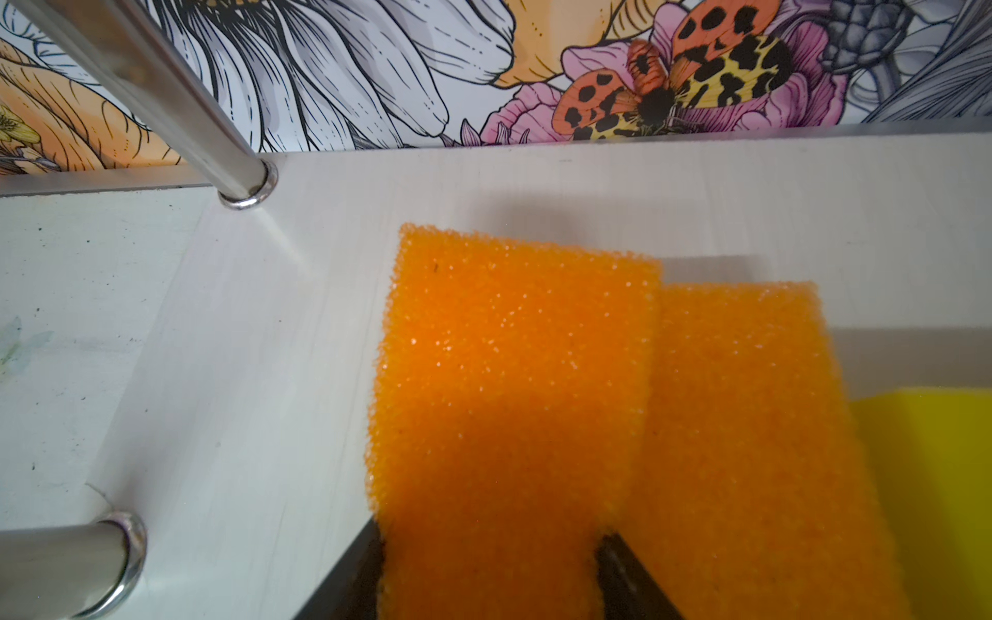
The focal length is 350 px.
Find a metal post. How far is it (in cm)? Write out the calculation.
Pixel: (108, 33)
Endpoints: (129, 108), (179, 55)
Size in the image = √((179 - 129)² + (108 - 55)²) = 73 px
Actual size ≈ 2.6 cm
Distance from the camera = focal length × actual size / size in the image = 350 × 2.6 / 73 = 12.5 cm
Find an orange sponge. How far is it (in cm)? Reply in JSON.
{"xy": [514, 356], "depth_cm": 8.6}
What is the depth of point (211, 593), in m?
0.118
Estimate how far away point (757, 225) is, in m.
0.148
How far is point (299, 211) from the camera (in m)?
0.176
